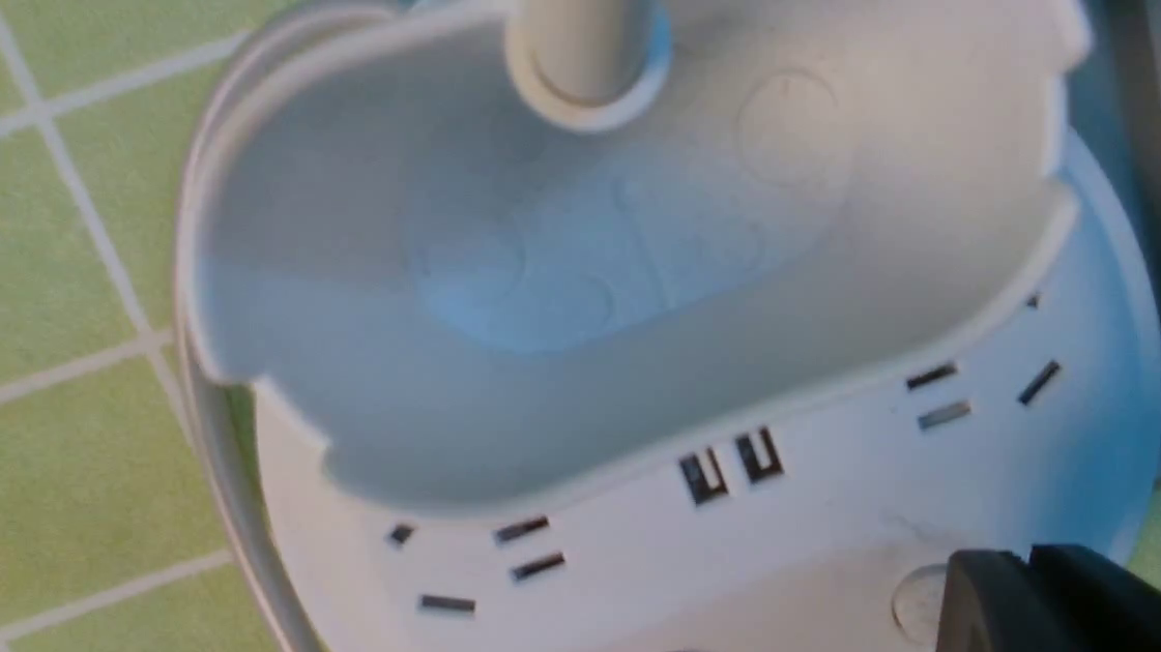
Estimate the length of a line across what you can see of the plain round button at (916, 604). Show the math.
True span ≈ 1.2 cm
Opposite edges: (910, 642), (922, 567)
Span in the image = √((922 − 910)² + (642 − 567)²) = 76 px
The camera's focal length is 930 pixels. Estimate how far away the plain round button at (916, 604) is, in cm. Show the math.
Distance from the camera = focal length × true span / span in the image = 930 × 1.2 / 76 = 14.7 cm
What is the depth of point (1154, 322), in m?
0.143
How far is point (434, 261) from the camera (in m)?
0.129
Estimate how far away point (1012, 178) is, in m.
0.082
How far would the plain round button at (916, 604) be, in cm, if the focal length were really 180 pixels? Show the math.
Distance from the camera = focal length × true span / span in the image = 180 × 1.2 / 76 = 2.8 cm
